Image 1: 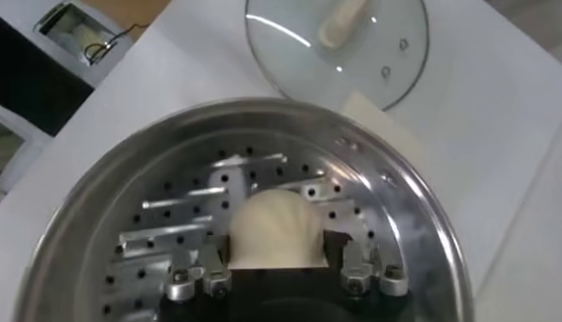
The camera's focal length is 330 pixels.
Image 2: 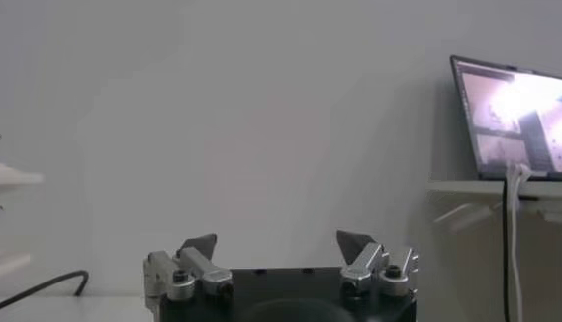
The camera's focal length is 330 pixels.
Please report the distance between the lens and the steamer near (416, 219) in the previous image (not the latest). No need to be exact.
269 millimetres
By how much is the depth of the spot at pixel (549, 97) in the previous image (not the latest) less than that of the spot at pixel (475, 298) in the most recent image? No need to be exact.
164 millimetres
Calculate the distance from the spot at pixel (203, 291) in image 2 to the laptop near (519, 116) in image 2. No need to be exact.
800 millimetres
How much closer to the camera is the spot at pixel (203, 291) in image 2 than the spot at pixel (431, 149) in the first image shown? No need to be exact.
355 millimetres
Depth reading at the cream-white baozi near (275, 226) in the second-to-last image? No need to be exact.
216 millimetres
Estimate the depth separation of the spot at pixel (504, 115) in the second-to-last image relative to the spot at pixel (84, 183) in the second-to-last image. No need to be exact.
339 millimetres
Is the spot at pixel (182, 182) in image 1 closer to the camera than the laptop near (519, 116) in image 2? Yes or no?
yes
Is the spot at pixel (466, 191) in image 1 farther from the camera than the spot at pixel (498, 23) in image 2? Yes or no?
no
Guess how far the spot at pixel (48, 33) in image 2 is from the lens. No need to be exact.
536 millimetres
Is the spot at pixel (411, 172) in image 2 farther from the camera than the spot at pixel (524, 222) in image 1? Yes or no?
yes
